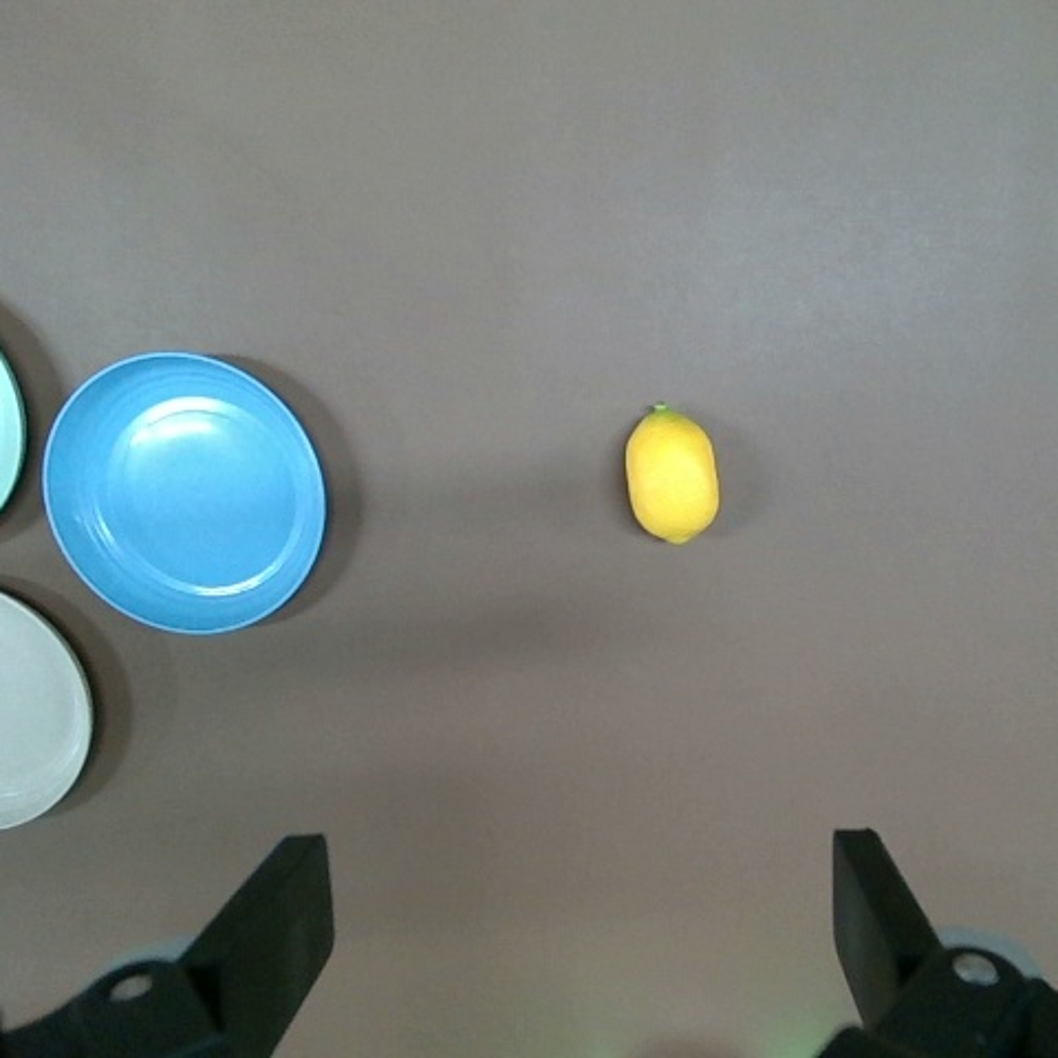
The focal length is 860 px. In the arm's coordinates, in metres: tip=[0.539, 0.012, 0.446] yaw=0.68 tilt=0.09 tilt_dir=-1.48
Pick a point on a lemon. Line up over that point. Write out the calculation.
Lemon: at (671, 472)
Spot straight below the gripper: (647, 509)
Offset right in the picture ≈ 0.016 m
Offset up in the picture ≈ 0.024 m
Picture right, in the arm's axes = (cos(yaw), sin(yaw)) = (cos(0.68), sin(0.68)) = (0.778, 0.629)
Picture up, in the arm's axes = (-sin(yaw), cos(yaw)) = (-0.629, 0.778)
Move = offset right × picture right + offset up × picture up = 0.016 × (0.778, 0.629) + 0.024 × (-0.629, 0.778) = (-0.003, 0.029) m
Goal = tip + move = (0.539, 0.012) + (-0.003, 0.029) = (0.536, 0.041) m
Distance to move = √((-0.003)² + 0.029²) = 0.029 m
Lined up before the move (within 0.02 m)? 0.029 ≥ 0.02, so no
